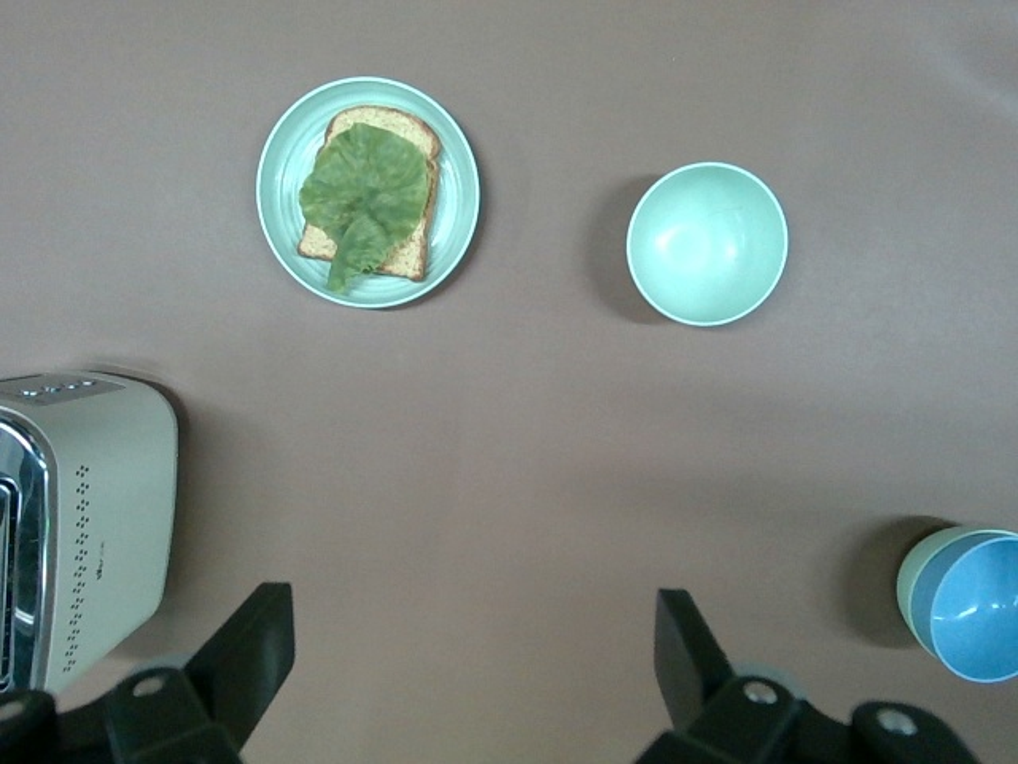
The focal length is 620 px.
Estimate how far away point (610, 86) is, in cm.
55.0
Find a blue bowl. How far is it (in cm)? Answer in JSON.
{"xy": [963, 605], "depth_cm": 57.4}
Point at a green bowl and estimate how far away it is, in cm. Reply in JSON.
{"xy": [708, 229], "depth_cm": 55.7}
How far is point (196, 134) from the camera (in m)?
0.56
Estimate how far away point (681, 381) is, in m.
0.58
